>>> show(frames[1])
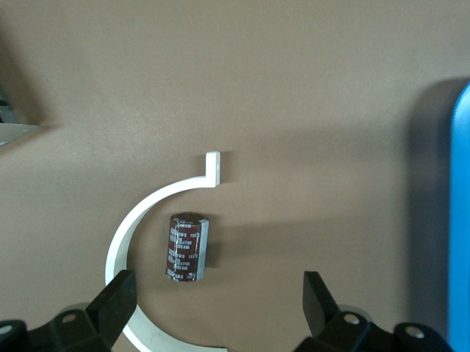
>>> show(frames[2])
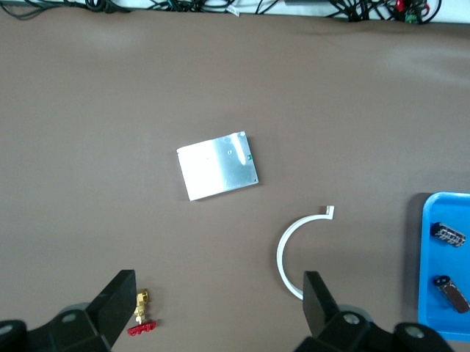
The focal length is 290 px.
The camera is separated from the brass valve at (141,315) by 53.1cm.
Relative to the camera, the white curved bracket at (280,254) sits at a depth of 52.5cm.
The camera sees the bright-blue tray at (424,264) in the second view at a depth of 50.8cm.
